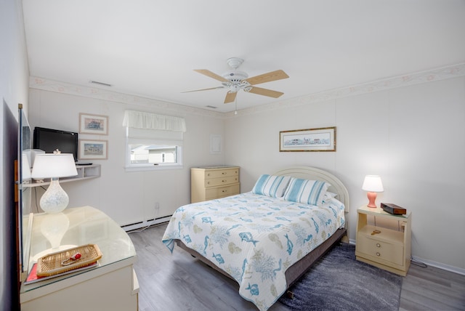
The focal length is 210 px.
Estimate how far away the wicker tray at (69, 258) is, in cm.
108.2
